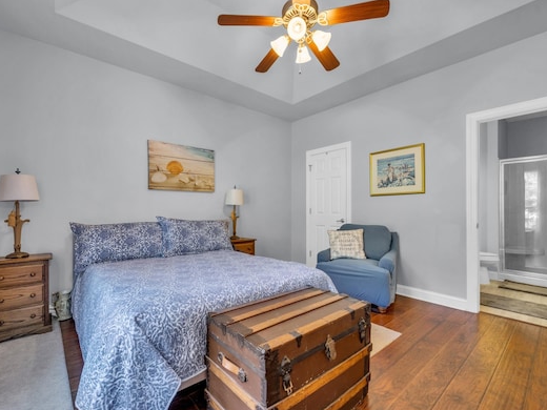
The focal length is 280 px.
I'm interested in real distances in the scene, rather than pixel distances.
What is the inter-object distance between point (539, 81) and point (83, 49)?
14.9ft

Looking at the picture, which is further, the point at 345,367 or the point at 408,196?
the point at 408,196

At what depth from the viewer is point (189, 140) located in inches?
151

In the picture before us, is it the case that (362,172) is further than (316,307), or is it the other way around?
(362,172)

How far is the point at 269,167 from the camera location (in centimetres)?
483

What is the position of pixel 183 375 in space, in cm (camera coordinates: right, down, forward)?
(-47, 90, 147)

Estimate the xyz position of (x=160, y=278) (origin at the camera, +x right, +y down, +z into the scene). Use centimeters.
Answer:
(-79, 51, 196)

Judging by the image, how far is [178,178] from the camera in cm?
369

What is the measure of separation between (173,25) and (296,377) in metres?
3.40

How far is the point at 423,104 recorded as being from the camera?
3527 mm

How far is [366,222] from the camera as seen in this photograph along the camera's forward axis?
4073mm

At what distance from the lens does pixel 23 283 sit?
2.37 m

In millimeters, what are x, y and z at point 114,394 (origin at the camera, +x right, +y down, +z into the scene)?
(-705, 839, 1230)

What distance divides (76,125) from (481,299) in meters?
5.10

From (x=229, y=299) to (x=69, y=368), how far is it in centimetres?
131

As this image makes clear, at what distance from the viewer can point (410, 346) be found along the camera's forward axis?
231 centimetres

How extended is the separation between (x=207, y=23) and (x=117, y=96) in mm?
1338

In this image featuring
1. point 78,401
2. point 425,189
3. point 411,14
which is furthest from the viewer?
point 425,189

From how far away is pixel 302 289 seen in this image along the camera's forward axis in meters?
2.04

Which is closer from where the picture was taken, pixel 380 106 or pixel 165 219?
pixel 165 219

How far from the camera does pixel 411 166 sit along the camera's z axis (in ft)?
11.9

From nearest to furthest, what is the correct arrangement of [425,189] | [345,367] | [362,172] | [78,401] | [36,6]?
[78,401]
[345,367]
[36,6]
[425,189]
[362,172]

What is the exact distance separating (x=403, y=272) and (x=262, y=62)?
9.90ft
